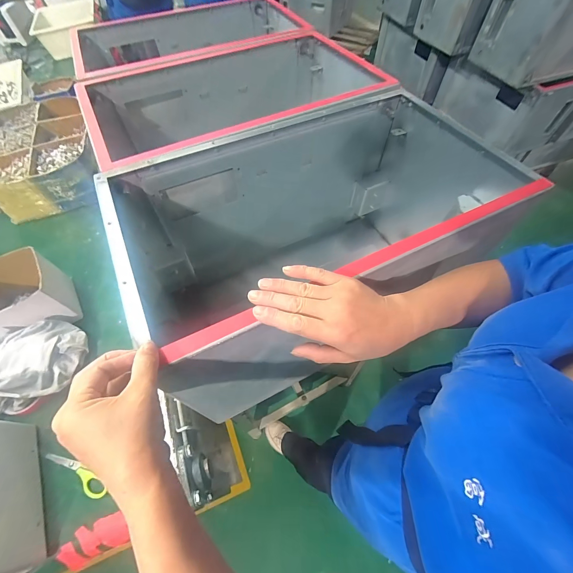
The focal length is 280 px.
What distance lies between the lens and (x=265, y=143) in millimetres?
457

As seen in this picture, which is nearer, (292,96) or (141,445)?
(141,445)

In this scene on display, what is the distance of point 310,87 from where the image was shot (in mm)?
723

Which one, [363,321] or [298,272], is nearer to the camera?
[363,321]

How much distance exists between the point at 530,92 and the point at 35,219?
72.36 inches

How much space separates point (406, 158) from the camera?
0.574 meters

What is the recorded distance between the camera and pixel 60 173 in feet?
2.339

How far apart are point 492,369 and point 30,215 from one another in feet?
3.438

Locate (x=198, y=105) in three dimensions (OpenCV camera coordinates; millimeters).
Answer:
(-207, -424, 664)

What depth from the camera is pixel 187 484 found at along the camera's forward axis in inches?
17.91

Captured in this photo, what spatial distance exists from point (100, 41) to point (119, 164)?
629mm

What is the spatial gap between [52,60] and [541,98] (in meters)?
2.246

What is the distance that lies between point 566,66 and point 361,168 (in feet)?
4.088

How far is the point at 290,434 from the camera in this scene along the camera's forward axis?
108.5 cm

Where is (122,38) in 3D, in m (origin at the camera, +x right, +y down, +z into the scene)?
(-0.436, -0.657, 0.750)

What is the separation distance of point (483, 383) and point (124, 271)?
34.5 centimetres

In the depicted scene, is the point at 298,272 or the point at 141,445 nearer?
the point at 141,445

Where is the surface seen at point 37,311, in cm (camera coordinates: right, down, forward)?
(-47.6, 4.7, 54.2)

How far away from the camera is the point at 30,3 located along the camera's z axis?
5.362 feet

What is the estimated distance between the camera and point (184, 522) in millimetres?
183

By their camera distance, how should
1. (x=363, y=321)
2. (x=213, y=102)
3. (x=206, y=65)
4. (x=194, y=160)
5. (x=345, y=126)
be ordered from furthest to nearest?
(x=213, y=102) > (x=206, y=65) > (x=345, y=126) > (x=194, y=160) > (x=363, y=321)

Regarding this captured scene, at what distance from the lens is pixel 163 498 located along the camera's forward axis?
178mm

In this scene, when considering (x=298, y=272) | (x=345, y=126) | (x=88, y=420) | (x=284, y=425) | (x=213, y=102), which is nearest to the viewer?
(x=88, y=420)
